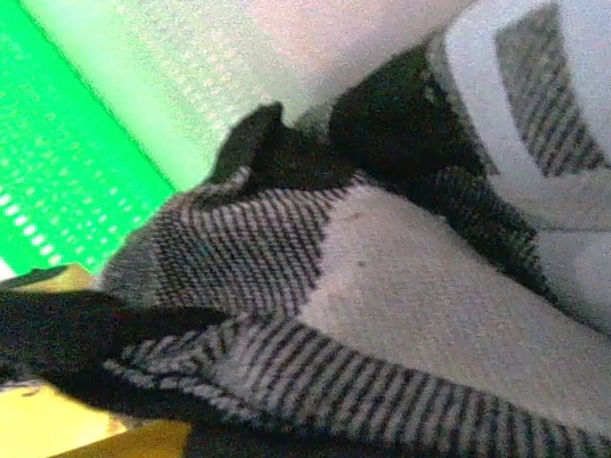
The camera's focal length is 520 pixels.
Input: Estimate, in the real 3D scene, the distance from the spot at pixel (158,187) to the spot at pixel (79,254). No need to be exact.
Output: Just about 6 cm.
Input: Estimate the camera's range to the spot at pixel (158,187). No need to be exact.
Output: Around 34 cm.
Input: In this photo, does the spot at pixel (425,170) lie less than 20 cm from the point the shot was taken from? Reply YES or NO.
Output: YES.
